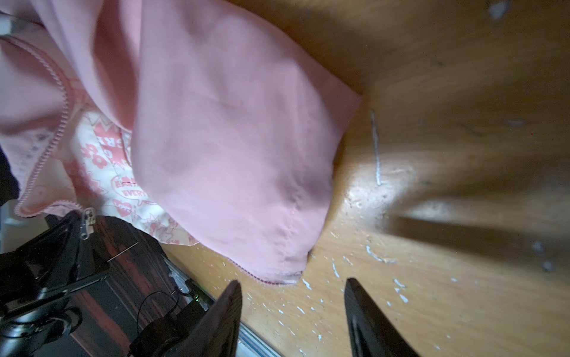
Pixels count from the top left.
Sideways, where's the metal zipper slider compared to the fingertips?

Left 24 cm.

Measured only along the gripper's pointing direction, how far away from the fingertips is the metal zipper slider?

~13 cm.

